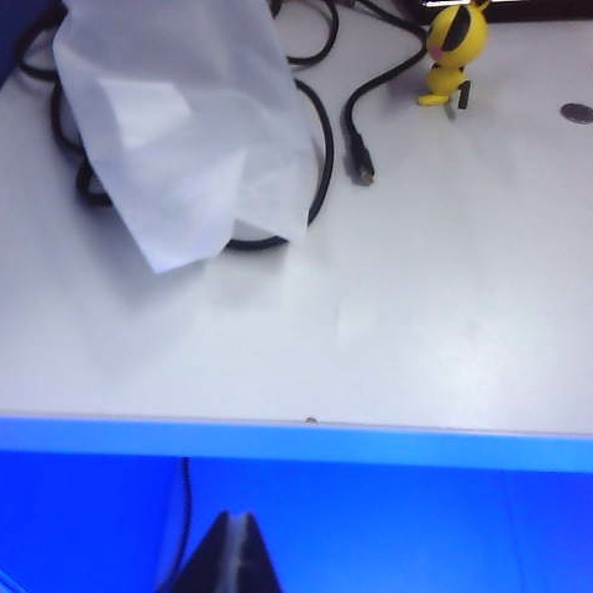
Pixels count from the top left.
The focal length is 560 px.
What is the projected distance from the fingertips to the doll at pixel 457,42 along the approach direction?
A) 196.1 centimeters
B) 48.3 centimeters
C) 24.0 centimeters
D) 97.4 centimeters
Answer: C
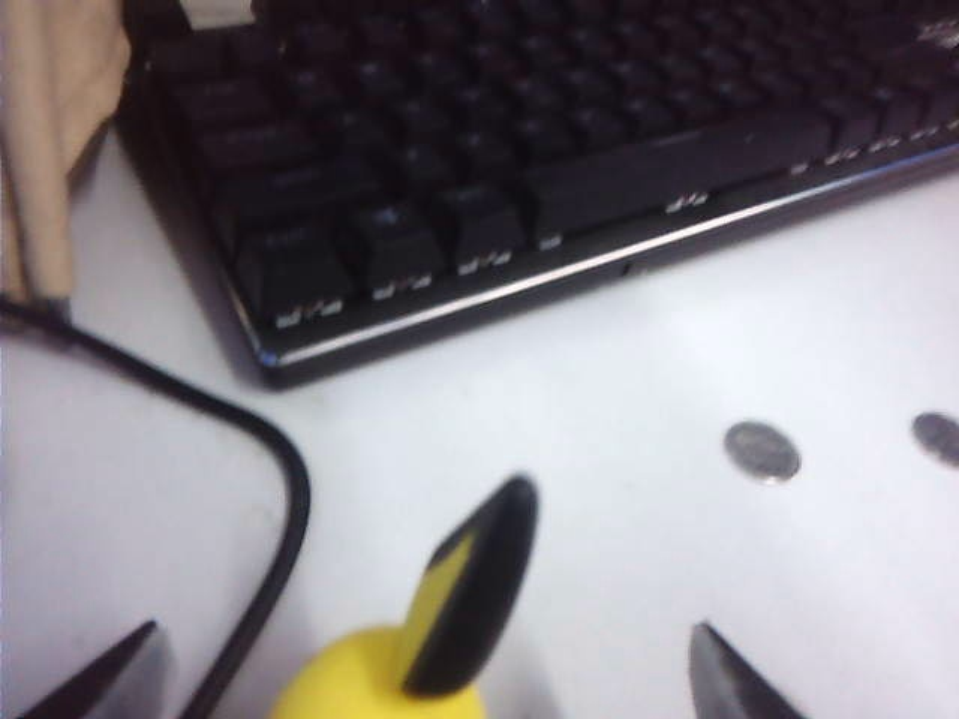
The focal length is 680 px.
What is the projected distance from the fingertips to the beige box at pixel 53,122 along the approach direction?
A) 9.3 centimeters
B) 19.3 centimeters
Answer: A
